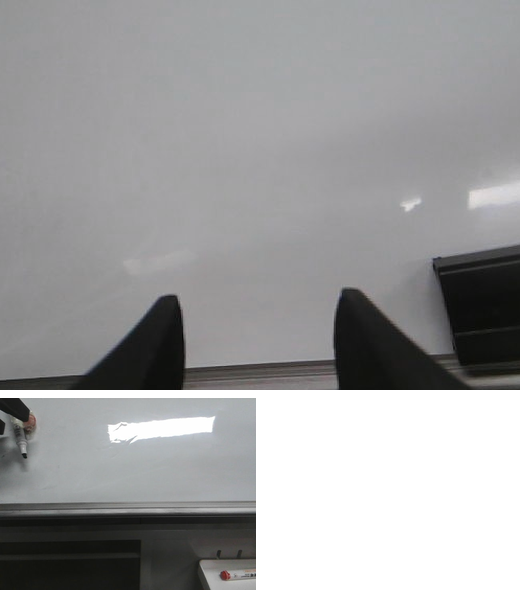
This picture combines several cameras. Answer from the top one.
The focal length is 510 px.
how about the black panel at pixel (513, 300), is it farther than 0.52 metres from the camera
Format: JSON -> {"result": false}
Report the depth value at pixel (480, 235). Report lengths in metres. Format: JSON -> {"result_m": 0.266}
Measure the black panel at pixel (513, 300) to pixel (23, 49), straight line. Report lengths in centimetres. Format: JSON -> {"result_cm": 34.7}
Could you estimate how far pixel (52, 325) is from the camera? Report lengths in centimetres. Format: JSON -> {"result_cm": 36.7}
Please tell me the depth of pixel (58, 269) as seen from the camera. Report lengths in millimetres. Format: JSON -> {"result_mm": 363}
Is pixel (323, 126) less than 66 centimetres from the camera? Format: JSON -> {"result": true}
